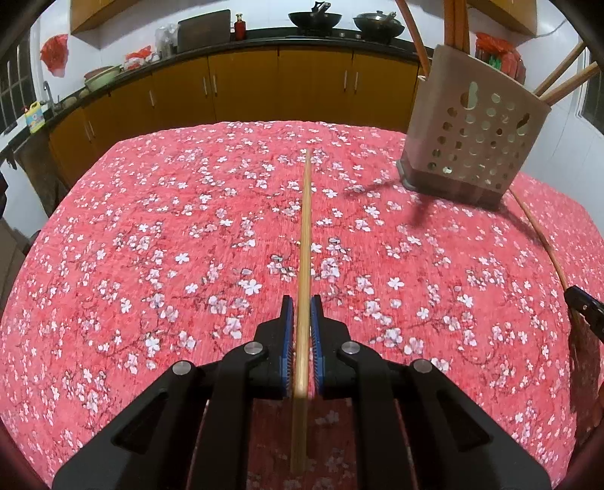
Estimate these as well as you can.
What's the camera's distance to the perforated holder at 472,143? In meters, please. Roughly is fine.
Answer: 0.15 meters
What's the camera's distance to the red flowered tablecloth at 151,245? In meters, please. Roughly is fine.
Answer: 0.16 meters
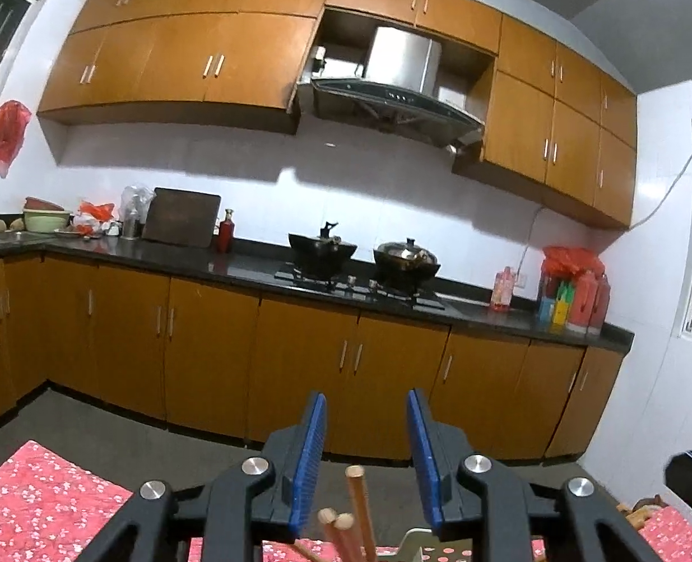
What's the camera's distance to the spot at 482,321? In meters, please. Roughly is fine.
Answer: 1.38 meters
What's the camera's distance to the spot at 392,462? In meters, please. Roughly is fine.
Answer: 1.47 meters
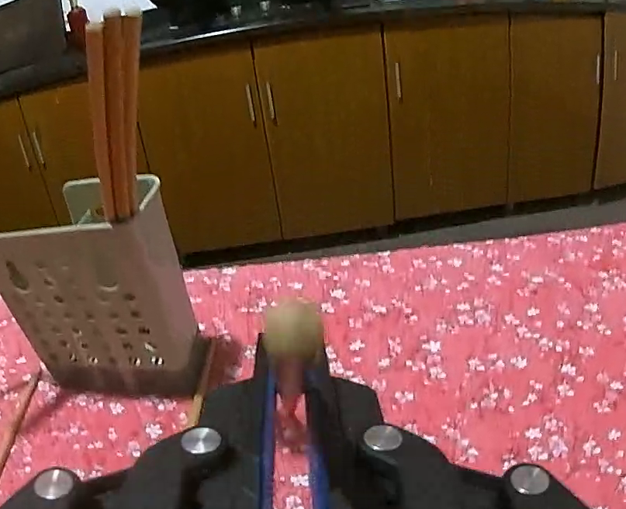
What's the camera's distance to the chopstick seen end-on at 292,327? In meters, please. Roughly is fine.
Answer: 0.11 meters
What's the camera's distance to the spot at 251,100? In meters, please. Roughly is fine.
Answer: 1.34 meters
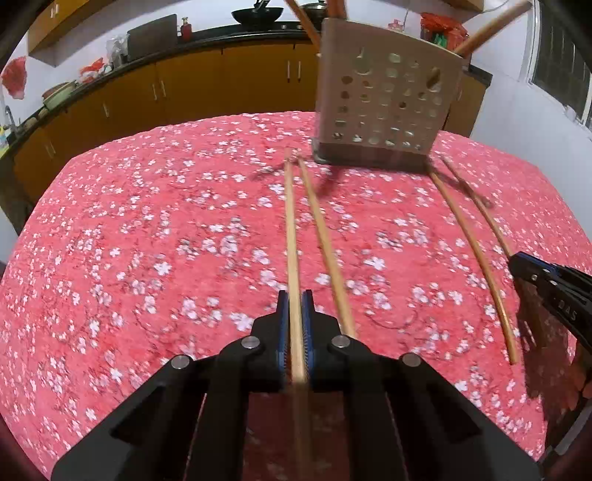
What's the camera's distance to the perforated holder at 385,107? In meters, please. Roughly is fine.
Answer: 0.17 meters
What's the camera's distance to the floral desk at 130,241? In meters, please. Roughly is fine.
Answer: 0.15 meters
